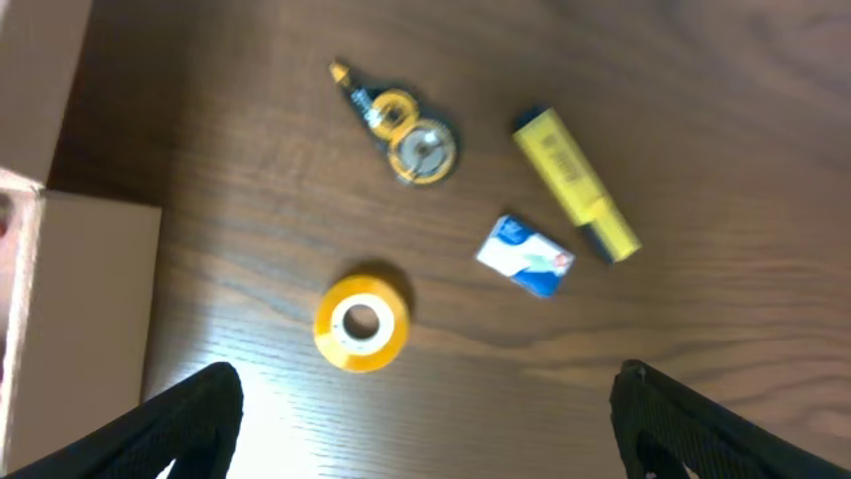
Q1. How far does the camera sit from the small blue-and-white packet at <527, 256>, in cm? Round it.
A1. about 27 centimetres

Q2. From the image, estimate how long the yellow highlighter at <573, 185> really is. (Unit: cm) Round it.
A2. about 11 centimetres

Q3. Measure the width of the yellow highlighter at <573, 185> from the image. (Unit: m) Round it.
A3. about 0.03 metres

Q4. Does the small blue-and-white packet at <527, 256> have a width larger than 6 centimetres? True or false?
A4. false

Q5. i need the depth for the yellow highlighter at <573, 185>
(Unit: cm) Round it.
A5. about 27 centimetres

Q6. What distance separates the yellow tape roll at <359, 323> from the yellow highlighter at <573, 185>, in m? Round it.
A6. about 0.16 metres

